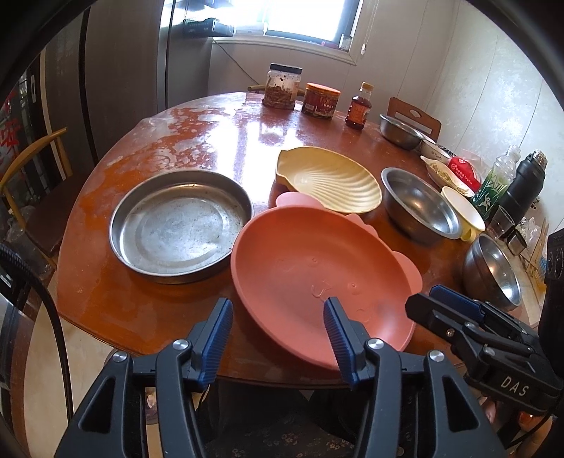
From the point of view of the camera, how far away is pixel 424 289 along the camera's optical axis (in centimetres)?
20.1

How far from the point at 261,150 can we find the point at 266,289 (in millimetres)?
248

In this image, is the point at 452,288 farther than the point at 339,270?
Yes

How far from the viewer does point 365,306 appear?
6.68 inches

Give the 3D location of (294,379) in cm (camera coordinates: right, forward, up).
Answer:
(1.0, 12.8, -9.1)

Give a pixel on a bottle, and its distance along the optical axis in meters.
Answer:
[360, 106], 0.491 meters

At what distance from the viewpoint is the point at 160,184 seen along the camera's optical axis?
0.21m

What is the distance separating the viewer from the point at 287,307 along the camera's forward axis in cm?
15.8

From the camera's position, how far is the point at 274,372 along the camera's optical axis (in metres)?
0.13

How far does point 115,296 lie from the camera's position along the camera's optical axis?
13.6 centimetres

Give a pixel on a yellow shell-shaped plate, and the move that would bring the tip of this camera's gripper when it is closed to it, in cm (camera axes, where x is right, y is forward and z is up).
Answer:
(331, 180), offset (7.4, 16.0, 12.9)

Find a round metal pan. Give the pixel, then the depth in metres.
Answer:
(180, 226), 0.193 metres

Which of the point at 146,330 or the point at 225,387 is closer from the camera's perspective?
the point at 146,330

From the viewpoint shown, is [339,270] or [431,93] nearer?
[339,270]

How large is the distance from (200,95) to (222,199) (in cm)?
125.6

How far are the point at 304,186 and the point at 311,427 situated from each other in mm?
333

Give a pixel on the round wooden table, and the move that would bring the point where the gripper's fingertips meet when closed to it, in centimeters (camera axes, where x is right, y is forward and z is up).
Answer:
[212,127], offset (-13.3, 23.5, 27.0)

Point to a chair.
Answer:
(51, 212)

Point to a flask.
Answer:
[525, 183]

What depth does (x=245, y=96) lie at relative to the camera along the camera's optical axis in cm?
60.8

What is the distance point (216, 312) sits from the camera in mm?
104

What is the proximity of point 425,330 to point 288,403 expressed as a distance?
0.802 ft

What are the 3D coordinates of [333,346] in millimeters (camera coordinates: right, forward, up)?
(26, 95, -49)
